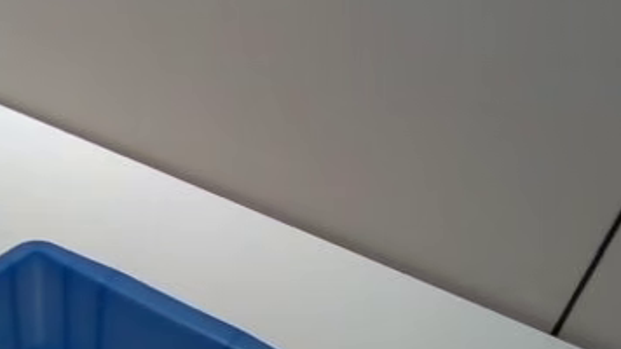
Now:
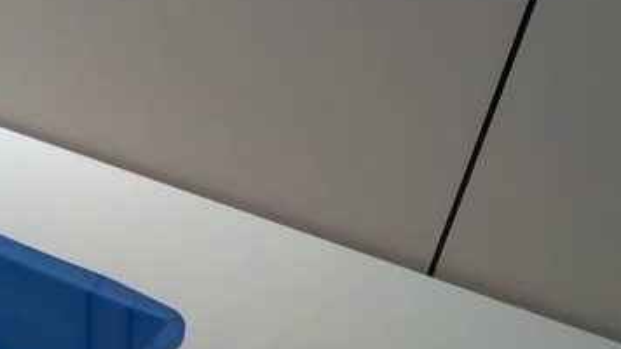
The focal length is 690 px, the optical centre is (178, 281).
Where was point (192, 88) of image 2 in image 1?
[312, 122]
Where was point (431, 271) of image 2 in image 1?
[556, 332]
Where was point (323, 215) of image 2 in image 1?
[442, 264]
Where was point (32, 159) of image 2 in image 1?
[136, 184]
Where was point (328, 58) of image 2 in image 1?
[468, 103]
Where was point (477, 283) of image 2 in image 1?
out of view
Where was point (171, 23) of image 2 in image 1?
[297, 55]
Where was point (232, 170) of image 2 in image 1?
[346, 209]
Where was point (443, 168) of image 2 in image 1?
[585, 227]
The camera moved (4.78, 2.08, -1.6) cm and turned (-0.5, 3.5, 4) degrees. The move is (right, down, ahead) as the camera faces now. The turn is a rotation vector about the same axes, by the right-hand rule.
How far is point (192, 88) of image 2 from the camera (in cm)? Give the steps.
Same point in image 1: (312, 122)
Lens distortion: small
With the camera's turn undone = (312, 122) rotated by (0.5, -3.5, -4) degrees = (257, 110)
Shift in x = 257 - 192 = 65 px
Pixels from centre = 257 - 178 = 79 px
Depth = (focal length · move right - pixels from centre · move ahead) / shift = (690 · 4.78 - 79 · (-1.6)) / 65 = (3298.2 - (-126.4)) / 65 = 3424.6 / 65 = 52.7 cm
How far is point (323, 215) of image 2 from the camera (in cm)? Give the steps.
Same point in image 1: (442, 264)
Lens distortion: small
With the camera's turn undone = (442, 264) rotated by (0.5, -3.5, -4) degrees = (393, 242)
Shift in x = 393 - 323 = 70 px
Pixels from centre = 393 - 178 = 215 px
Depth = (focal length · move right - pixels from centre · move ahead) / shift = (690 · 4.78 - 215 · (-1.6)) / 70 = (3298.2 - (-344)) / 70 = 3642.2 / 70 = 52.0 cm
